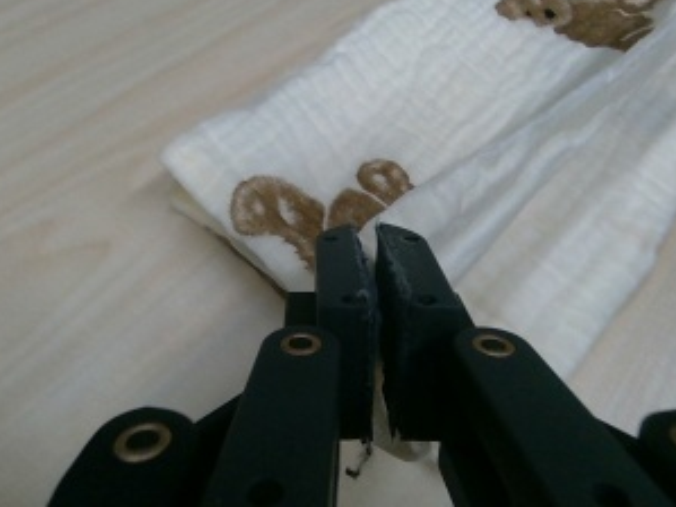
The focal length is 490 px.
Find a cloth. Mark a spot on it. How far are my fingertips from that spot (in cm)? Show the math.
Where the fingertips would meet: at (365, 268), depth: about 11.4 cm
Cloth: at (487, 134), depth: about 19.2 cm
Forward = object depth - fingertip depth = 19.2 - 11.4 = 7.8 cm
Right of the fingertips: about 5.5 cm
Down from the fingertips: about -4.7 cm
Total distance = sqrt(forward^2 + right^2 + down^2) = sqrt(7.8^2 + 5.5^2 + (-4.7)^2) = 10.6 cm
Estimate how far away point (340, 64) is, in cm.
20.8
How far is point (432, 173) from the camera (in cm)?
18.2
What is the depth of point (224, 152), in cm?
17.4
